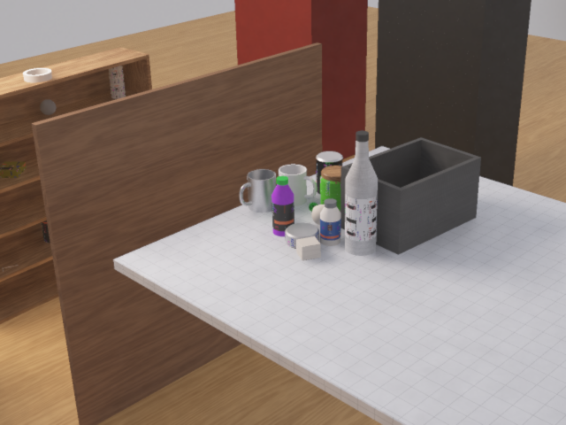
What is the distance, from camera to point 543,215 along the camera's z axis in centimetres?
224.6

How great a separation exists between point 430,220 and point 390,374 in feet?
1.891

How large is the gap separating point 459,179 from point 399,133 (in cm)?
160.6

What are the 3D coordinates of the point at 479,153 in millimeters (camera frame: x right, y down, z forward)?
(807, -241, 3506)

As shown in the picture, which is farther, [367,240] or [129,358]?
[129,358]

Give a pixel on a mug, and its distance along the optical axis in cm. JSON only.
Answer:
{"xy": [298, 182], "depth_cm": 230.6}

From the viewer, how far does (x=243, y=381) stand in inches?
108.45

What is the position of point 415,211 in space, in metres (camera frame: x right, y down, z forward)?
(0.318, -0.003, 2.059)

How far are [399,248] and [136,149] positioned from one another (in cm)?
80.0

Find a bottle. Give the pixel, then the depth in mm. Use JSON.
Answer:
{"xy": [330, 223], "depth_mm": 2093}

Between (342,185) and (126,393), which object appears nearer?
(342,185)

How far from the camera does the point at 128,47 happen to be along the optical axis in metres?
6.646

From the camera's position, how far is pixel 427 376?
1629mm

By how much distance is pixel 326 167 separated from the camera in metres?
2.288

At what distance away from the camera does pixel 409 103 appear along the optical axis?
3.625 m

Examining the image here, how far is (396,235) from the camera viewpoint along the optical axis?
205.3 cm

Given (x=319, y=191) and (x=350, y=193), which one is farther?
(x=319, y=191)

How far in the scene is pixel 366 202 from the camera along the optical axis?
2.010 meters

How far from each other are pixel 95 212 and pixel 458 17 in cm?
171.4
